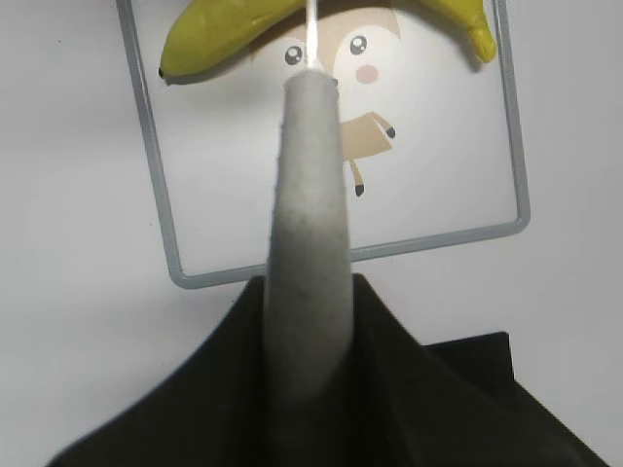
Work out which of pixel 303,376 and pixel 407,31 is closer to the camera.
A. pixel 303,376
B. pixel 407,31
A.
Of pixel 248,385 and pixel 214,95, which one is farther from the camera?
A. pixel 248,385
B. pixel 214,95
B.
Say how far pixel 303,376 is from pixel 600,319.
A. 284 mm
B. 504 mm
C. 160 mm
A.
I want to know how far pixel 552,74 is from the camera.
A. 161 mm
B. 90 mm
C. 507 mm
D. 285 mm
D.
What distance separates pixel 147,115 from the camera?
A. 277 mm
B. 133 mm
A.
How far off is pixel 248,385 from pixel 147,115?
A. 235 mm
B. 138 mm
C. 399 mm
A.
